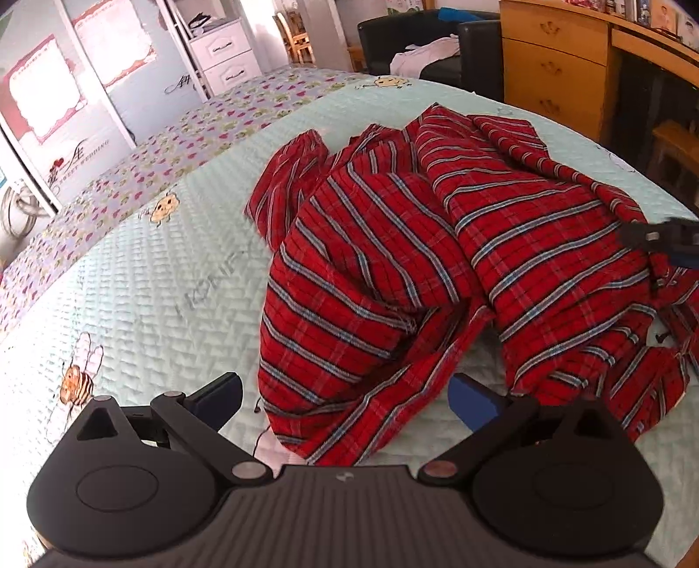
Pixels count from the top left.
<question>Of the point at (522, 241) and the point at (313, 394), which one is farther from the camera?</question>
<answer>point at (313, 394)</answer>
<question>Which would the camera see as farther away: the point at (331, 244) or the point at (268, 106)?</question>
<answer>point at (268, 106)</answer>
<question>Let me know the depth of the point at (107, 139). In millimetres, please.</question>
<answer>1394</answer>
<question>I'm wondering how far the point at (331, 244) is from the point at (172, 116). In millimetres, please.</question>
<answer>2025</answer>
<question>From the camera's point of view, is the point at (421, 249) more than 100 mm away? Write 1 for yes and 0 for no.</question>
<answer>1</answer>
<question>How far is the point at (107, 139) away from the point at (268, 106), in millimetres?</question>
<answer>1479</answer>
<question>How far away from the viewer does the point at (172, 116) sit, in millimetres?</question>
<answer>1572</answer>
